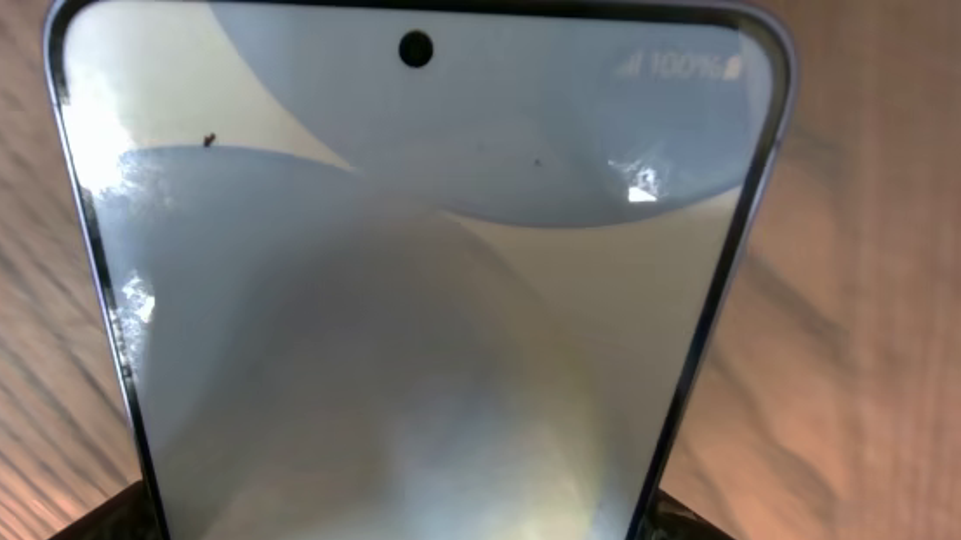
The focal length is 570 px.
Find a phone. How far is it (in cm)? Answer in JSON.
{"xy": [417, 193], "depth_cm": 6.4}
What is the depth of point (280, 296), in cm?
7.0
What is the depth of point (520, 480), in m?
0.082
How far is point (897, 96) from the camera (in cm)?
7.8
